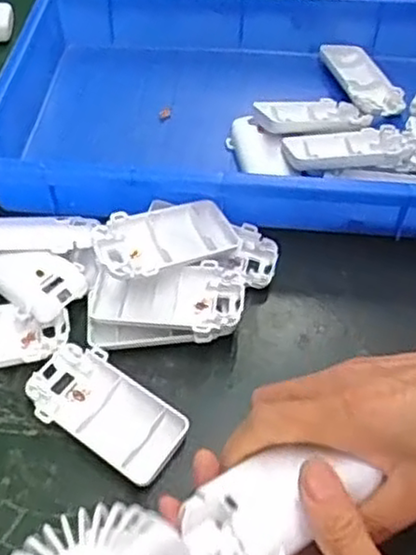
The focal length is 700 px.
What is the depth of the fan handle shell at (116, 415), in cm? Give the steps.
Opposite edges: (42, 365), (174, 455)
True size ≈ 9.2 cm
Size in the image = sqrt((174 - 42)^2 + (455 - 365)^2) = 160 px
Distance from the camera = focal length * true size / size in the image = 700 * 9.2 / 160 = 40.2 cm
